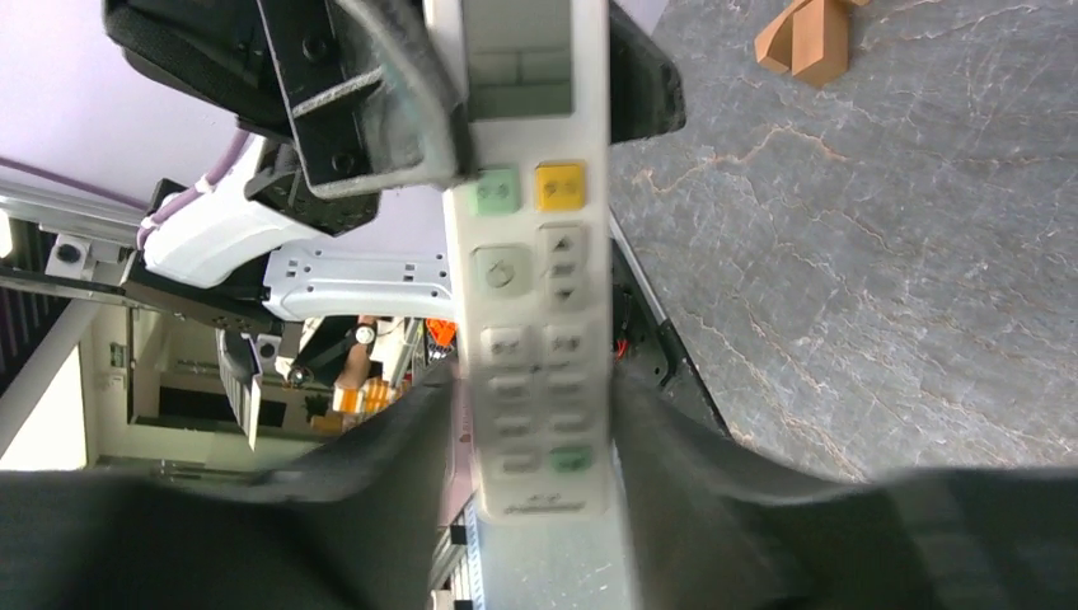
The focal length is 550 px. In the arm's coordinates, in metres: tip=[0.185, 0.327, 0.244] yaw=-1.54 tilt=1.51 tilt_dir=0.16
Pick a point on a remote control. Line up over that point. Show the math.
Remote control: pixel (525, 47)
Going straight down, the gripper lands at: (1001, 468)
Gap right in the picture ≈ 0.063 m (measured in the arm's xy plane; from this camera angle, the point appears left of the landing spot)
Gap up in the picture ≈ 0.037 m
Picture right, in the arm's axes = (cos(yaw), sin(yaw)) = (cos(-1.54), sin(-1.54)) = (0.031, -1.000)
Picture up, in the arm's axes = (-sin(yaw), cos(yaw)) = (1.000, 0.031)
Move = gap right × picture right + gap up × picture up = 0.063 × (0.031, -1.000) + 0.037 × (1.000, 0.031) = (0.039, -0.062) m
New position = tip + move = (0.185, 0.327) + (0.039, -0.062) = (0.224, 0.265) m
Distance to move = √(0.039² + (-0.062)²) = 0.073 m
Lined up before the move (within 0.02 m)? 0.073 ≥ 0.02, so no
